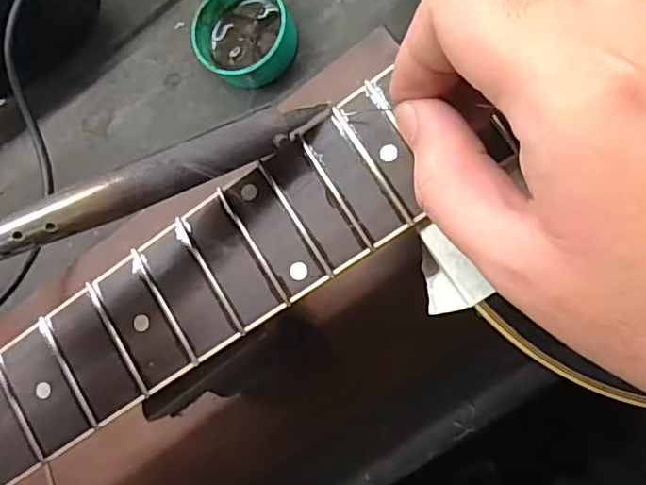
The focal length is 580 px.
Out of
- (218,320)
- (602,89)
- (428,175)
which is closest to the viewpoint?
(602,89)

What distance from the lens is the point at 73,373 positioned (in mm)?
231

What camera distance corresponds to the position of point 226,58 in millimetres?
373

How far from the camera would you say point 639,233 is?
0.12 m

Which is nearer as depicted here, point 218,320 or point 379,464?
point 218,320

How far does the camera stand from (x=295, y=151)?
0.728ft

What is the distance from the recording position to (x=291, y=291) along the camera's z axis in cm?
21.6

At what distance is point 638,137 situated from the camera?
0.12 m

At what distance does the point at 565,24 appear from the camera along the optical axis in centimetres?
12.2

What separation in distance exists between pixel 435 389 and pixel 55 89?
1.067 feet

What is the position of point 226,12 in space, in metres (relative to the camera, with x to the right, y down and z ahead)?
(-0.061, -0.147, 0.371)

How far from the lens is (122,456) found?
34.1 cm

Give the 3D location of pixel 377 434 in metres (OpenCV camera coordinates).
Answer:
(0.031, 0.107, 0.323)

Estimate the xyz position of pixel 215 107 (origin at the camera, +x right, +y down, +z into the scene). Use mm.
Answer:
(-70, -89, 381)

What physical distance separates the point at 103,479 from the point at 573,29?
34.1cm

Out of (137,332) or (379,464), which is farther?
(379,464)

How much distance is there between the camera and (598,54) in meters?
0.12

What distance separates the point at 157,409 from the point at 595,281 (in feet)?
0.59

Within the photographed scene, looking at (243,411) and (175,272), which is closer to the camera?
(175,272)

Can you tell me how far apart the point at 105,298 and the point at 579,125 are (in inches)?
7.26

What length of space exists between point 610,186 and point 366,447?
0.24 m

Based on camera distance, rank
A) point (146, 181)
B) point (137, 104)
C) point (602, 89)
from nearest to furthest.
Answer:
1. point (602, 89)
2. point (146, 181)
3. point (137, 104)

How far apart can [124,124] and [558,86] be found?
33.8 cm
